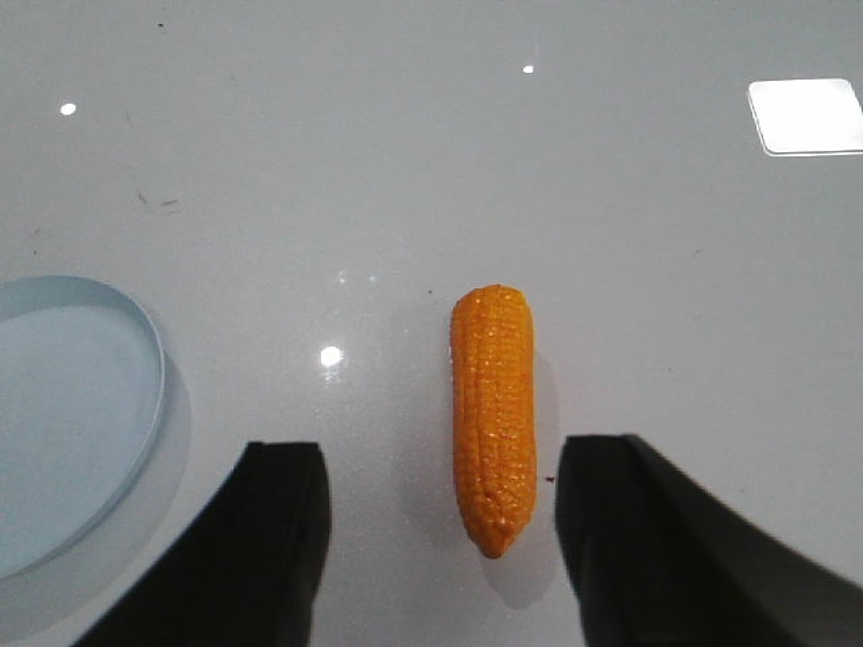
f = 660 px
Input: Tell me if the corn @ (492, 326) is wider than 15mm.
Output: Yep.
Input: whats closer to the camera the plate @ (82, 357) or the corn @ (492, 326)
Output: The corn.
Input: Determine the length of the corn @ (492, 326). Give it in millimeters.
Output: Approximately 132mm.
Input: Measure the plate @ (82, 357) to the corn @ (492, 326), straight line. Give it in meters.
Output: Approximately 0.246m.
